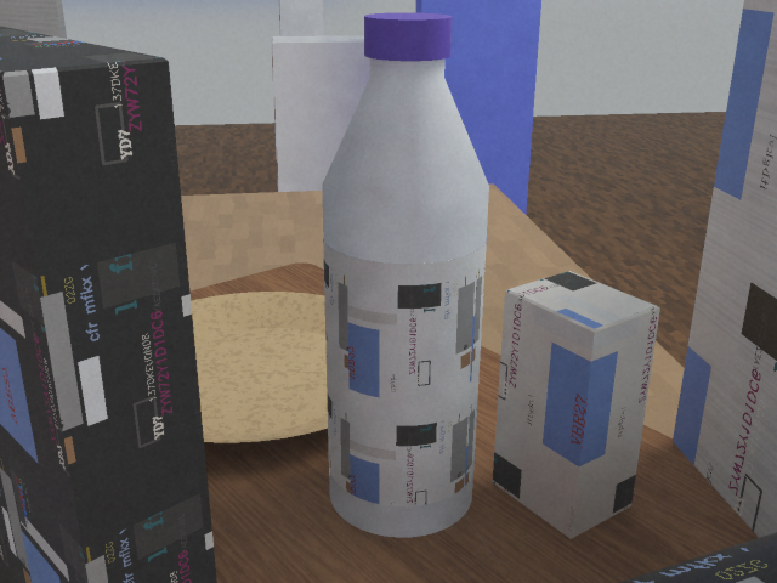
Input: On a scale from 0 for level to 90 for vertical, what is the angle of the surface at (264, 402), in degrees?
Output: 0
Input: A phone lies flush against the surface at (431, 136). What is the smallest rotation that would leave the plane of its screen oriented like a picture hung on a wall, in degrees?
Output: 25
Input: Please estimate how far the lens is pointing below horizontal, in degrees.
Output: 23
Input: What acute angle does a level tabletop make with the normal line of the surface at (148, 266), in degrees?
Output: 0
